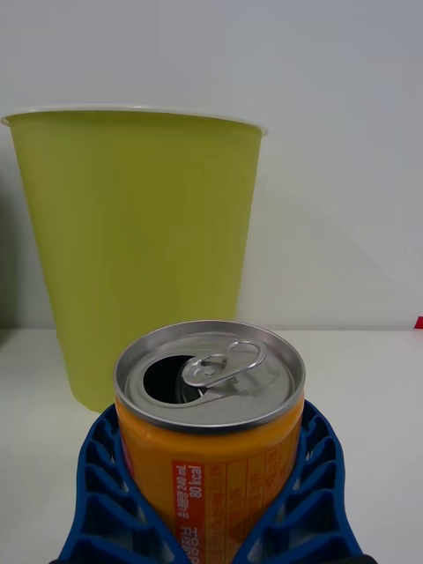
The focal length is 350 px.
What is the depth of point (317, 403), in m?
0.312
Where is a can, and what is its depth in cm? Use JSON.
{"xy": [180, 439], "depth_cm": 8.9}
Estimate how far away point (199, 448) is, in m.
0.088
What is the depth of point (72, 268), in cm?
24.0
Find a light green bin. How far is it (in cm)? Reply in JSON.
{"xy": [122, 226], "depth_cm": 22.0}
